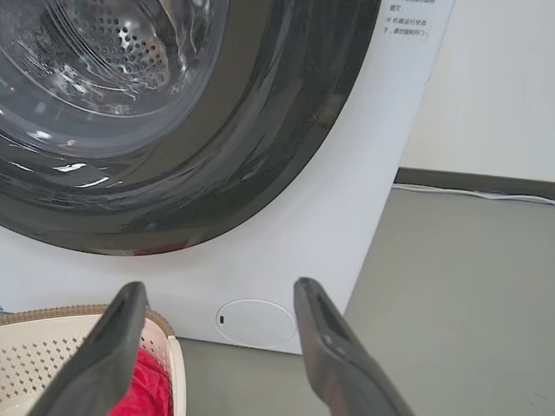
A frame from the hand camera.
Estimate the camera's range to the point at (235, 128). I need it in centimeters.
The camera is 27.6 centimeters from the point at (235, 128).
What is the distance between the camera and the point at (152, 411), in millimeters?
It's roughly 350 millimeters from the lens.
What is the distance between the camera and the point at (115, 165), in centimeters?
The depth is 31.5 centimeters.
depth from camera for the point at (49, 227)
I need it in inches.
Roughly 13.3 inches from the viewpoint.
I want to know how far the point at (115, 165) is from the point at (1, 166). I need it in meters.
Around 0.118 meters.
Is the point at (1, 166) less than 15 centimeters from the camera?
No.
